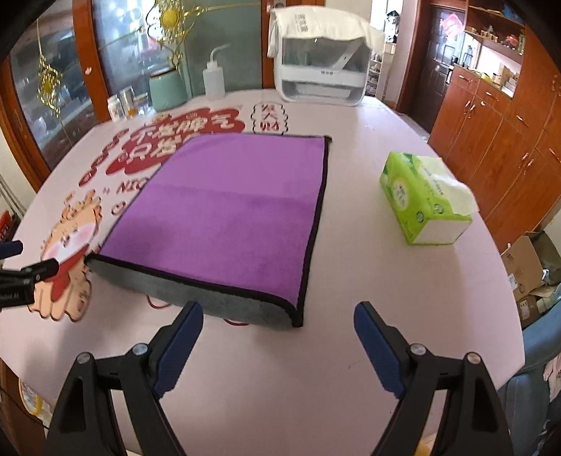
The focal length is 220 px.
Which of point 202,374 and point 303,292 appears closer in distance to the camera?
point 202,374

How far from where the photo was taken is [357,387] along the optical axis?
0.525 ft

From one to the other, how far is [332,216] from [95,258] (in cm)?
31.9

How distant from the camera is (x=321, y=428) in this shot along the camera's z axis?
136 millimetres

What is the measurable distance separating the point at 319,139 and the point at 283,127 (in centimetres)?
9.7

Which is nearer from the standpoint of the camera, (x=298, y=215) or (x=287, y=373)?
(x=287, y=373)

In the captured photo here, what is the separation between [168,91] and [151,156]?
0.300 metres

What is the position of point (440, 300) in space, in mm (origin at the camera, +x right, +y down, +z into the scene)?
(201, 86, 212)

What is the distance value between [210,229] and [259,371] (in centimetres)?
17.4

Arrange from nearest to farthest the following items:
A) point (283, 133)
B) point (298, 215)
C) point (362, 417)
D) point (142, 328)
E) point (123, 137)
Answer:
1. point (362, 417)
2. point (142, 328)
3. point (298, 215)
4. point (283, 133)
5. point (123, 137)

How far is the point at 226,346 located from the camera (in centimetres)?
18.5

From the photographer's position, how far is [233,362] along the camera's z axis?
0.579 feet

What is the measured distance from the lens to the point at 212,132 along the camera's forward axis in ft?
1.434

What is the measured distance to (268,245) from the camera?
0.254m

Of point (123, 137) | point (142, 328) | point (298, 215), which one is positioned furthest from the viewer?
point (123, 137)

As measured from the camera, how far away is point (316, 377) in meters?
0.169

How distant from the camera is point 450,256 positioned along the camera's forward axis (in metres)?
0.251

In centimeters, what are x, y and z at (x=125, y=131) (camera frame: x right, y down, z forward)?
(-46.1, -29.8, 49.5)

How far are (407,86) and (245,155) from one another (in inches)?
126.93

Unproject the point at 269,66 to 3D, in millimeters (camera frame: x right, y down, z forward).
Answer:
(-34, -543, 592)

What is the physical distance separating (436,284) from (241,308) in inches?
9.47

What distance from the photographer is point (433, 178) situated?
0.802 ft

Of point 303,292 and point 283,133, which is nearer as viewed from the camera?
point 303,292
